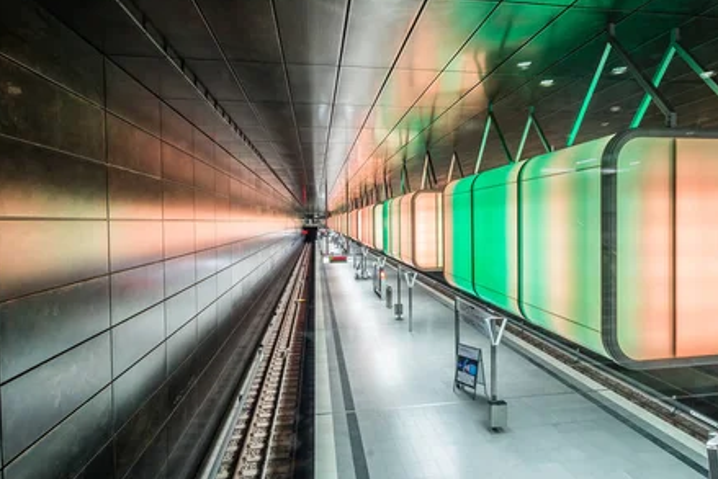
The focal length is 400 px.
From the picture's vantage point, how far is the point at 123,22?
327cm

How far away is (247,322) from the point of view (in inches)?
524

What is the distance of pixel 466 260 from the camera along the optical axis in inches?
189

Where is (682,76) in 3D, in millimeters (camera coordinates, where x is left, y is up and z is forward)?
(-3529, 1779, 3934)

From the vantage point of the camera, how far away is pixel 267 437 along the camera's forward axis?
7.89 meters

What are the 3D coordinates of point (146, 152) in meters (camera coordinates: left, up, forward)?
(2.74, 1.15, 5.43)

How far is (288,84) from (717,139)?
4080mm

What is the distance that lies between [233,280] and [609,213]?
33.8 ft

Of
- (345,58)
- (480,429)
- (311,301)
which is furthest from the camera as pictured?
(311,301)

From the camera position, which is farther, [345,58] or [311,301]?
[311,301]

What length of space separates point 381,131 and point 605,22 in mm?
4750

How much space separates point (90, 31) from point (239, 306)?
30.6 ft

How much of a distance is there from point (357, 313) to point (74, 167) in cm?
1248

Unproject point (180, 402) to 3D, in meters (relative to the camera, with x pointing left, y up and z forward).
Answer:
(2.78, -2.58, 6.71)

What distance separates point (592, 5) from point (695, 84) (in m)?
2.80

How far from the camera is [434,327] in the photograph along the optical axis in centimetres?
1320

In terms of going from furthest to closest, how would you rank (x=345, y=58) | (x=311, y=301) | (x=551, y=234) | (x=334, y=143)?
(x=311, y=301) → (x=334, y=143) → (x=345, y=58) → (x=551, y=234)

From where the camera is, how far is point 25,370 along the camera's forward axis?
3.26m

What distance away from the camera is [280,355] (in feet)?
40.4

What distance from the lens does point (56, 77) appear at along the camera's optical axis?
3568 mm

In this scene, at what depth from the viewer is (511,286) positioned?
3.66 meters

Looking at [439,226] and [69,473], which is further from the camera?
[439,226]
